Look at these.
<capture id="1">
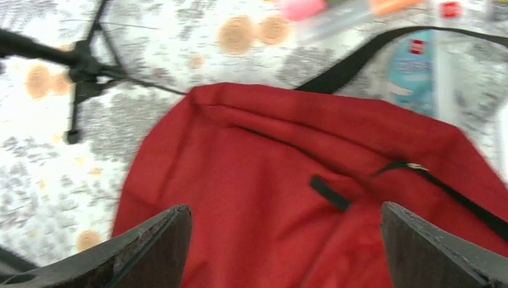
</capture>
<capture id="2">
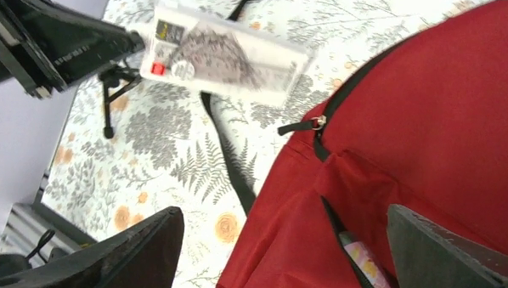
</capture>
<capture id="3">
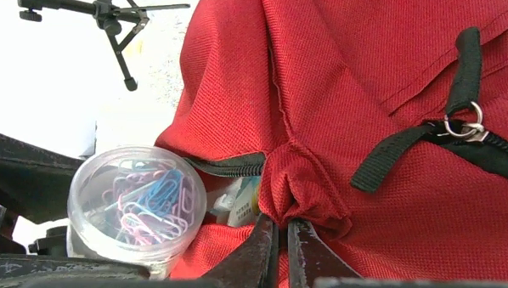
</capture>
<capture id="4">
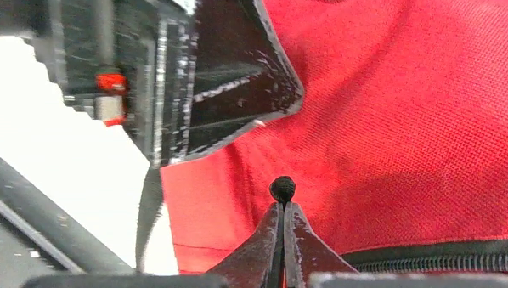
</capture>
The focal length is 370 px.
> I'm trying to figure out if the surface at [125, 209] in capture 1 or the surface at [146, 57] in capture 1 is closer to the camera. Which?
Pretty sure it's the surface at [125, 209] in capture 1.
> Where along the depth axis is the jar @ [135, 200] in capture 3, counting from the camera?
I'd say 16.9 cm.
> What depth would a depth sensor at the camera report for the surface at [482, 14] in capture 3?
Close to 16.5 cm.
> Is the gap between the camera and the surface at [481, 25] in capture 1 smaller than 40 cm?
Yes.
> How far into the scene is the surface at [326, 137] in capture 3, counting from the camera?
The depth is 15.0 cm.
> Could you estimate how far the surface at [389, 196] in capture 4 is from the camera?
Depth: 14.5 cm.
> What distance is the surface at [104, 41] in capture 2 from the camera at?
Depth: 34.6 cm.
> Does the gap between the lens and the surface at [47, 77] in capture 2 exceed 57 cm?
No.
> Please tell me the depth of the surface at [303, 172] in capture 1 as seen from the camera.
Roughly 31.3 cm.
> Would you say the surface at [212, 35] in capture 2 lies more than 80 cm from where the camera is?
No.
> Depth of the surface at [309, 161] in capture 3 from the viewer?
About 14.3 cm.
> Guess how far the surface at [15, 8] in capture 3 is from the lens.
It's 69.0 cm away.
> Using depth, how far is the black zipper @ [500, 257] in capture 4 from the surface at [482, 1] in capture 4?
9.8 cm or so.
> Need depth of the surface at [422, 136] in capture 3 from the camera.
The depth is 14.9 cm.
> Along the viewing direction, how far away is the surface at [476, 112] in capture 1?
Looks like 28.8 cm.
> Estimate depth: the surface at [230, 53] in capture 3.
It's about 16.2 cm away.
